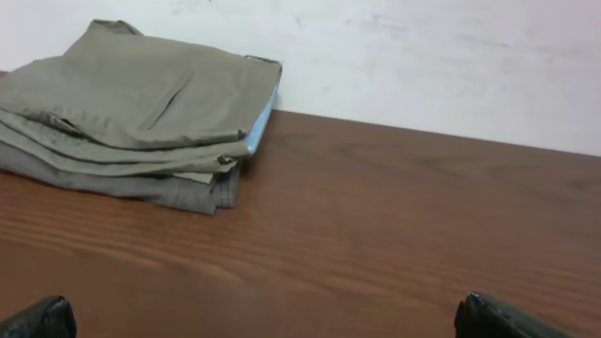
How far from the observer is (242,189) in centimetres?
42.0

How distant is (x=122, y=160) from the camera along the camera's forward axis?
1.238ft

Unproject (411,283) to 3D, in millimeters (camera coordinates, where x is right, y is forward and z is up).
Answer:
(91, 342, -96)

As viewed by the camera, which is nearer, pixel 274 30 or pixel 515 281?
pixel 515 281

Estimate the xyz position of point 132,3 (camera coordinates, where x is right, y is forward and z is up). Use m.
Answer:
(-0.226, 0.524, 0.223)

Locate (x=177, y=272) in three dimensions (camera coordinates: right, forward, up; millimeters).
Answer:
(-97, 310, -82)

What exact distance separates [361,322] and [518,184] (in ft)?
1.074

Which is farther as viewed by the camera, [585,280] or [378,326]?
[585,280]

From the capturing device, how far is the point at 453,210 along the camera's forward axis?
447 mm

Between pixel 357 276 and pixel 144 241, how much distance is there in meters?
0.182

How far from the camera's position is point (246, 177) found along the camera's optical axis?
1.444 ft

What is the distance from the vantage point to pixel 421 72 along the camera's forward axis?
1.856ft

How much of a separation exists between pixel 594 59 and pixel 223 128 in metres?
0.490

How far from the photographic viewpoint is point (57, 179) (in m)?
0.368

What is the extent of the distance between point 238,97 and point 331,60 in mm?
161

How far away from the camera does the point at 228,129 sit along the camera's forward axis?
0.404m

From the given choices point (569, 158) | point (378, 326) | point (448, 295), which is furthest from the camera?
point (569, 158)

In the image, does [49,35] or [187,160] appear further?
[49,35]

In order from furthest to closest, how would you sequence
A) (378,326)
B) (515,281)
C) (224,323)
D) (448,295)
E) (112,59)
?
(112,59) > (515,281) > (448,295) > (378,326) > (224,323)

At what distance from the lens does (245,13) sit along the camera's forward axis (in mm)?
527

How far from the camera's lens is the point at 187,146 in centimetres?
38.5

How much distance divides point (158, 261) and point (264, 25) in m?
0.350

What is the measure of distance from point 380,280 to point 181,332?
6.50 inches
